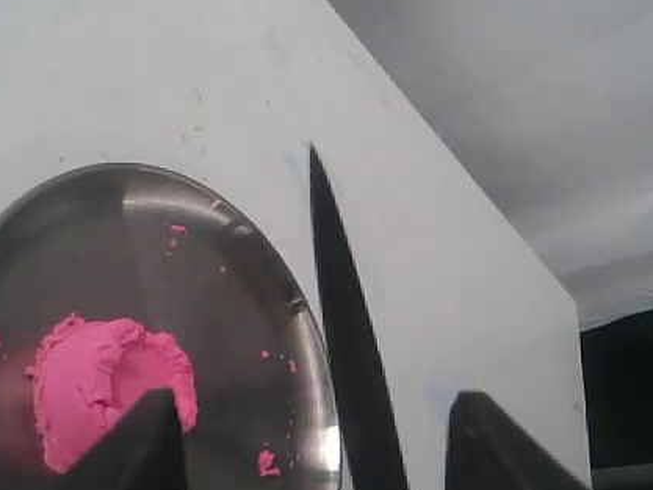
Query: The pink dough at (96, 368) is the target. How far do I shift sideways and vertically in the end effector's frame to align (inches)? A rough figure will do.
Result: 4 inches to the left / 4 inches down.
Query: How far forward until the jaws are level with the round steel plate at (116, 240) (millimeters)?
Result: About 271 millimeters.
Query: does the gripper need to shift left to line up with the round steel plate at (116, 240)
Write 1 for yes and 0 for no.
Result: 1
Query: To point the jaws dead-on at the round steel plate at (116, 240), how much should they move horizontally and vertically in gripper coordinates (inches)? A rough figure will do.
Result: 4 inches to the left / 3 inches down.
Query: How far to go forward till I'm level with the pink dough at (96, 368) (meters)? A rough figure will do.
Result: About 0.18 meters.
